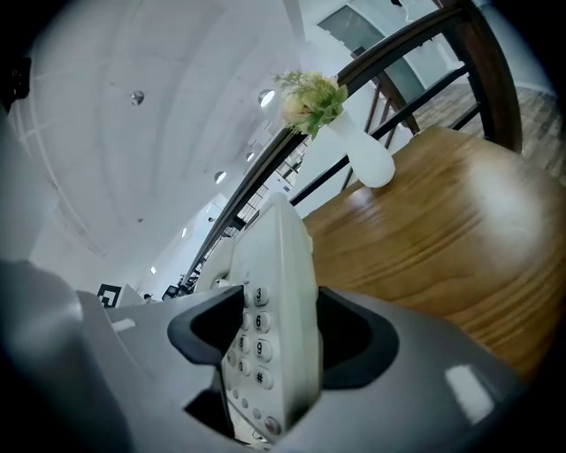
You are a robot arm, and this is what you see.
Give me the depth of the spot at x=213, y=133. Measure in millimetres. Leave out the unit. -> 3549
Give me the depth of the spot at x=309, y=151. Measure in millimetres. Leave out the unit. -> 1746
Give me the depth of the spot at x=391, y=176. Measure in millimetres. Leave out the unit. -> 281
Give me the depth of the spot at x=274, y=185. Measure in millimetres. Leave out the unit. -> 6665
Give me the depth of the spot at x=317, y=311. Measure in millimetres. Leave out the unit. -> 91
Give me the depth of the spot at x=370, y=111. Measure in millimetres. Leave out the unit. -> 1242
